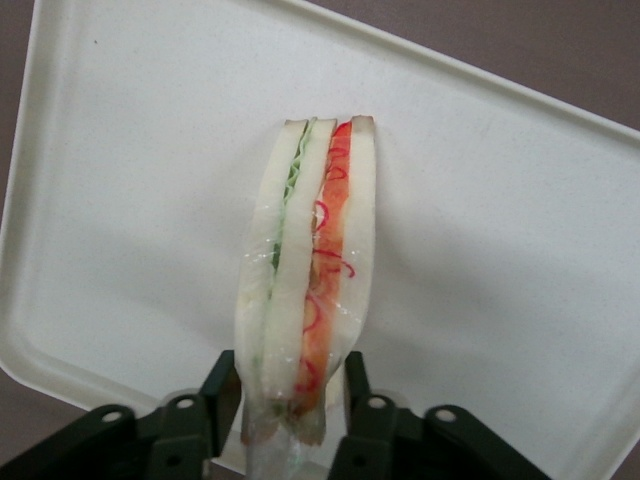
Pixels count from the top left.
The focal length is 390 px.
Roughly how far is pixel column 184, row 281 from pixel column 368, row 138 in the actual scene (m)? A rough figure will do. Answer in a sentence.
Pixel column 184, row 281 and pixel column 368, row 138 sit about 0.14 m from each other.
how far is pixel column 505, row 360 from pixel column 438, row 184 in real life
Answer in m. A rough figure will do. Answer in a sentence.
In the real scene, pixel column 438, row 184 and pixel column 505, row 360 are separated by 0.11 m, point to point.
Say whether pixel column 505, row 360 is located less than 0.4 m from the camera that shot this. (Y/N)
Y
